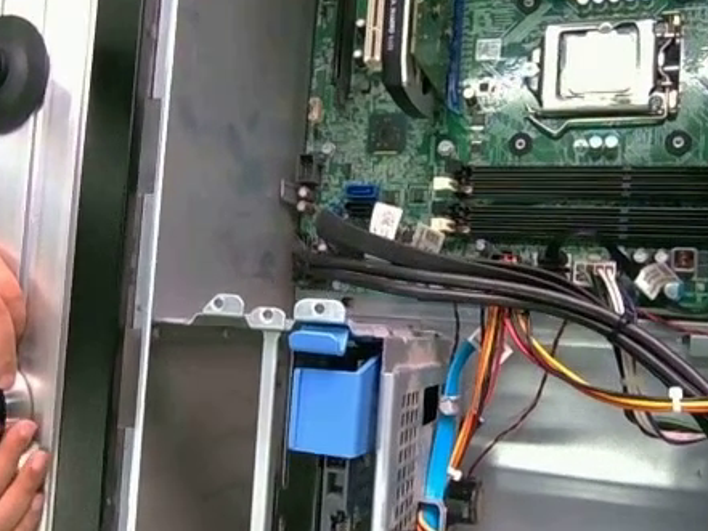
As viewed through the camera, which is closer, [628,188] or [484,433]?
[628,188]

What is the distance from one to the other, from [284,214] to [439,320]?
0.334 ft

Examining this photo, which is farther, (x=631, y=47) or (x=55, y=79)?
(x=55, y=79)

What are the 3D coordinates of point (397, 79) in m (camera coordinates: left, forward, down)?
(-0.019, 0.281, -0.081)

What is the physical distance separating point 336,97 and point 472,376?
175 mm

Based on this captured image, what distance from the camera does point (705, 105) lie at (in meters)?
0.30

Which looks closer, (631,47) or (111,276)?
(111,276)

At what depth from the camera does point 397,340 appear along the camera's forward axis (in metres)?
0.22

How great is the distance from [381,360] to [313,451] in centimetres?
3.7

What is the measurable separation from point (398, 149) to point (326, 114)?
49 mm

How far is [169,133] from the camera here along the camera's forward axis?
0.26 metres

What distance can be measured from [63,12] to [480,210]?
1.105 feet

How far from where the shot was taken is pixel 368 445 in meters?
0.20

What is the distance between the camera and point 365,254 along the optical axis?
28.0 centimetres

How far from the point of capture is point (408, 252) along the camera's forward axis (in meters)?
0.27

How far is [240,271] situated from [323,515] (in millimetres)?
146

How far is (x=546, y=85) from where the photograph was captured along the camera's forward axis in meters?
0.32

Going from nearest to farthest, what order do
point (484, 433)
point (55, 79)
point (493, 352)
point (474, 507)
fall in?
point (493, 352) → point (474, 507) → point (484, 433) → point (55, 79)

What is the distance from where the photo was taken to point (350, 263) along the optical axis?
0.918 ft

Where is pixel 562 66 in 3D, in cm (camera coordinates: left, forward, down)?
(-10.5, 31.9, -10.0)

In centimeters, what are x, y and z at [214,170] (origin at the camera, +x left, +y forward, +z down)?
(6.2, 29.1, -4.2)

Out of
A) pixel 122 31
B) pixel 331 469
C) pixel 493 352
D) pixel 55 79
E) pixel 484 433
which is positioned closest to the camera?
pixel 331 469

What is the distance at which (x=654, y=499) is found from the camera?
29.8cm
